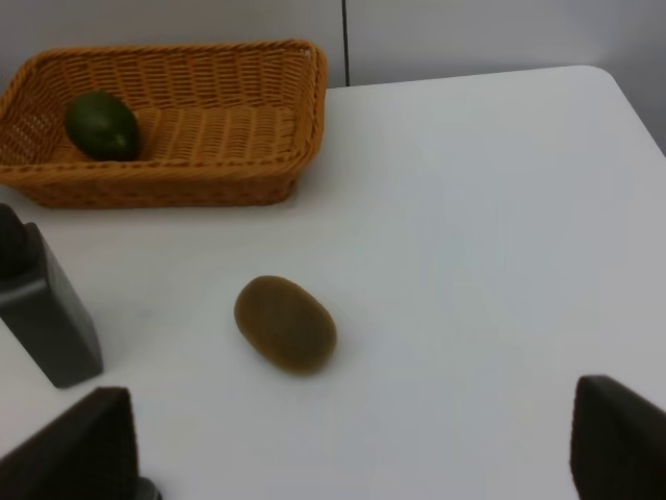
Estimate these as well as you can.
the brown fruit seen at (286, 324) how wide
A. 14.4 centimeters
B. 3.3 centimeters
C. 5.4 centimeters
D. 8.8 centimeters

C

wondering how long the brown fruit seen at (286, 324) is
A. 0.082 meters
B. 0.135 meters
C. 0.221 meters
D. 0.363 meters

A

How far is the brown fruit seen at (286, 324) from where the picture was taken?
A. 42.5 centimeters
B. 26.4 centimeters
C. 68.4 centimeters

A

